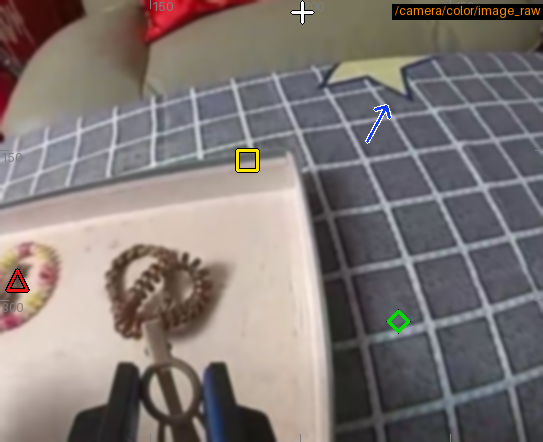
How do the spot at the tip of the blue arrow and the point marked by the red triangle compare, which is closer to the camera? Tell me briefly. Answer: The nearer one is the point marked by the red triangle.
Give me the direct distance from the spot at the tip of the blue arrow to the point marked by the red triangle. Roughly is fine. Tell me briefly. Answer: Around 0.32 metres.
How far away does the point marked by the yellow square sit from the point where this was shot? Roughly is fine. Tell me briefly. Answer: The camera is 0.26 metres from the point marked by the yellow square.
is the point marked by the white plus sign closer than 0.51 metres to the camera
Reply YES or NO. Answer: NO
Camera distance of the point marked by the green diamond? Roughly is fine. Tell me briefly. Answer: Its depth is about 0.22 metres.
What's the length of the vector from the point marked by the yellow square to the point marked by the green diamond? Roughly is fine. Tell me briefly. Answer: Straight line: 0.13 metres.
